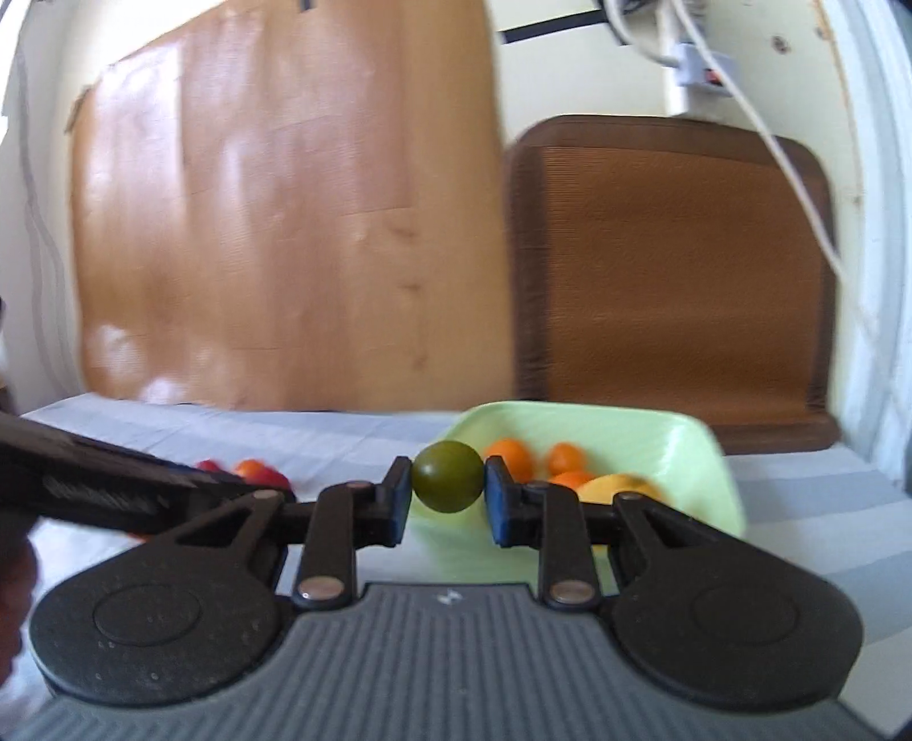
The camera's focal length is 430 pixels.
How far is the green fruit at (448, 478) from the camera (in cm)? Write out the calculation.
True size ≈ 2.4 cm
Opposite edges: (448, 440), (448, 512)
Size in pixels = 512 − 440 = 72 px
Depth = focal length × true size ÷ size in pixels = 430 × 2.4 ÷ 72 = 14.3 cm
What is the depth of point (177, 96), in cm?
41.4
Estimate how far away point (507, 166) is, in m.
0.355
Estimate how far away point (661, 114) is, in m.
0.322
